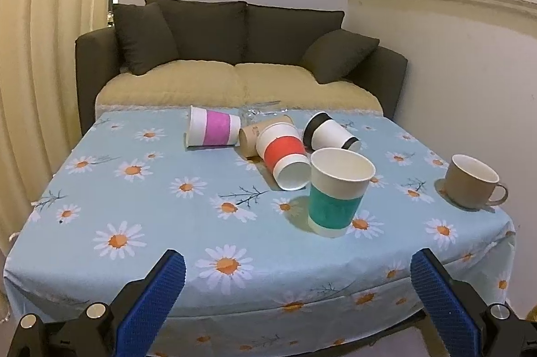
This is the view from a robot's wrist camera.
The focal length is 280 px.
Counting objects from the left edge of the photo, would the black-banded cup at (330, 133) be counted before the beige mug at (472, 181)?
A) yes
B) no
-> A
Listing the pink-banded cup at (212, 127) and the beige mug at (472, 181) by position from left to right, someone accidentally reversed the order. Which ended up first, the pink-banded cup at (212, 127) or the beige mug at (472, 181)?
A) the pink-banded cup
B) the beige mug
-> B
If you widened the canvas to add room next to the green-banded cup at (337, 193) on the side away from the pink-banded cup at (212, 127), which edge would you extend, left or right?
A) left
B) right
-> B
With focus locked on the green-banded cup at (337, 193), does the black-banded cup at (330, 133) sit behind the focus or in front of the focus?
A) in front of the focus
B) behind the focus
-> B
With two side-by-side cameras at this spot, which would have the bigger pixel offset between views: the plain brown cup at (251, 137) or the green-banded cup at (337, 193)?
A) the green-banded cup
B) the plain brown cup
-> A
